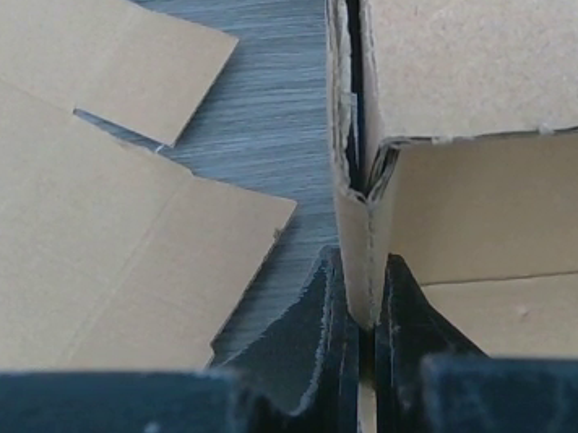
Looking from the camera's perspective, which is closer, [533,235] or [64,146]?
[533,235]

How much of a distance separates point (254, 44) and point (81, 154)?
3.53 inches

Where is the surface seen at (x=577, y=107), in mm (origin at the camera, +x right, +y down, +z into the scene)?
(40, -15, 84)

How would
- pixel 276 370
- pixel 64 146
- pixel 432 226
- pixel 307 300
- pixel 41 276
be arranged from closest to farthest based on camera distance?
pixel 276 370 < pixel 307 300 < pixel 432 226 < pixel 41 276 < pixel 64 146

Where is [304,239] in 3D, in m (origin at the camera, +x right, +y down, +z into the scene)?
(0.007, 0.009, 0.257)

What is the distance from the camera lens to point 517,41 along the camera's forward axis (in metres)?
0.090

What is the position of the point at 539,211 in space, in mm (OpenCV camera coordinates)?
(82, -2, 200)

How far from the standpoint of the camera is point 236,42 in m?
0.282

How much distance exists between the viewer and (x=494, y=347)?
225 mm

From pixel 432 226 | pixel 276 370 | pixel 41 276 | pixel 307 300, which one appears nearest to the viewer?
pixel 276 370

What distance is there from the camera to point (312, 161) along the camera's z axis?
270 millimetres

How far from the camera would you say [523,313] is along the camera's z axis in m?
0.229

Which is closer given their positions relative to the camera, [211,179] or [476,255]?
[476,255]

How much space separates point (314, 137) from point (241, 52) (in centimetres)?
5.7

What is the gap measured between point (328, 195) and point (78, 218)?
101mm

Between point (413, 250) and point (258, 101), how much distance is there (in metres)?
0.109

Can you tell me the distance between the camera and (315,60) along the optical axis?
290 mm

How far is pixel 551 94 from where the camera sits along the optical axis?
0.280 feet

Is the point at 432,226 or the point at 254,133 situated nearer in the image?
the point at 432,226

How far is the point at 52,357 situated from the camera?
250 mm

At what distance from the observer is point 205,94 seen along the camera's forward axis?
0.285 metres

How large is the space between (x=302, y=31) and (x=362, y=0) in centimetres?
20.5

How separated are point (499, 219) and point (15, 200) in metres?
0.195
